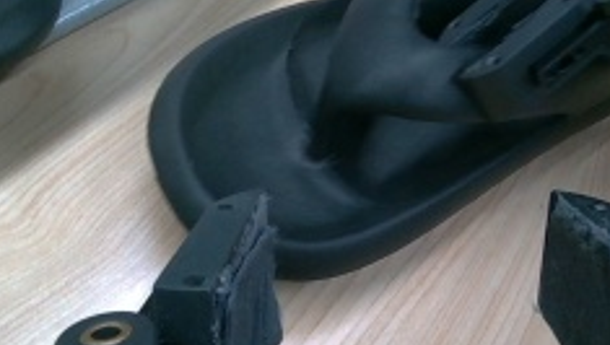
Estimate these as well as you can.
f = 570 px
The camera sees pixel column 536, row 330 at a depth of 21 cm.
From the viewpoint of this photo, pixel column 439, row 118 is 18 cm away.
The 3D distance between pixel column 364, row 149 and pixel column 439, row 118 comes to 3 cm.
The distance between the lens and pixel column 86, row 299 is 19 cm.
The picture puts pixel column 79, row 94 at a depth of 24 cm.
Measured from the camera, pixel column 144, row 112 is 24 cm away.
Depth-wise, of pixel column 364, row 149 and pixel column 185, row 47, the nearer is pixel column 364, row 149.
